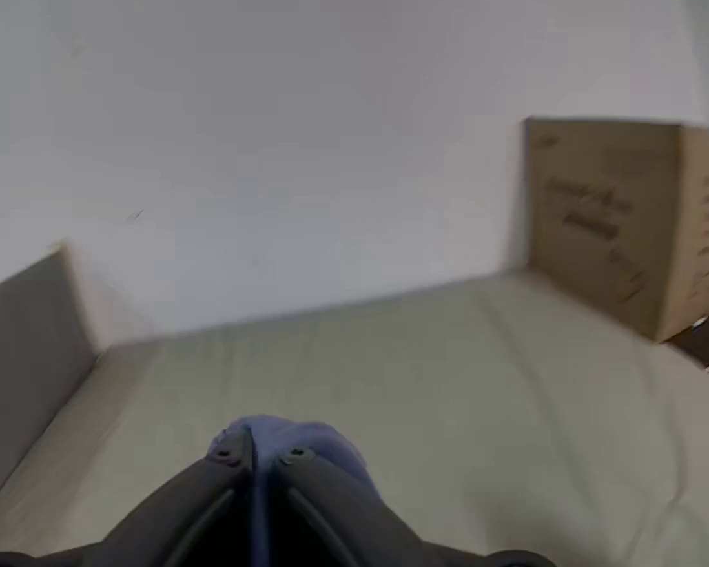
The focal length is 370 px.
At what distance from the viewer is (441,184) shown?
1107 mm

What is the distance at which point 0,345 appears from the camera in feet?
1.731

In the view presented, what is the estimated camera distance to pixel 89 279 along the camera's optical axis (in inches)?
36.44

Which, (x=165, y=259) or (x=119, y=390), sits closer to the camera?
(x=119, y=390)

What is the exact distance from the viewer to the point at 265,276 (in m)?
1.063

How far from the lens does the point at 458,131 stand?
3.498ft

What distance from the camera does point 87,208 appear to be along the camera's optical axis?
0.863 metres

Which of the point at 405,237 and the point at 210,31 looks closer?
the point at 210,31

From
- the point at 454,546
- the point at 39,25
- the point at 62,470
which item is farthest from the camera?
the point at 39,25

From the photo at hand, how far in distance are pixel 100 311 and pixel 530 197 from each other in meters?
1.476

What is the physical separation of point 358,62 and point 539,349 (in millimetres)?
880

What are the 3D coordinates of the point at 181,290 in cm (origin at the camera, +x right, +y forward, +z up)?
(-51.3, 101.3, -2.3)

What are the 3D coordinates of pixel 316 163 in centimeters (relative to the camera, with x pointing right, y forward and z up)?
(-9.8, 99.8, 33.9)

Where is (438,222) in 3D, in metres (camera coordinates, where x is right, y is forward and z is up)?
(0.269, 1.142, 0.187)

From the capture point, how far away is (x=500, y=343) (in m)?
0.865

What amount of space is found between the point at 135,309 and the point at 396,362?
2.595 ft

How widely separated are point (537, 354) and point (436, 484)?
0.423 m

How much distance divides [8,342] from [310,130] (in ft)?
3.132

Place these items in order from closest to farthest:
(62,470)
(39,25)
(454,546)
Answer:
(454,546) → (62,470) → (39,25)

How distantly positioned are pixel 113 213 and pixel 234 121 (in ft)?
1.468

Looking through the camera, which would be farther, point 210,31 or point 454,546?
point 210,31

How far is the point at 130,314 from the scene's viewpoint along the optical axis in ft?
3.255

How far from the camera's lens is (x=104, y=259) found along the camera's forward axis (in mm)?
923
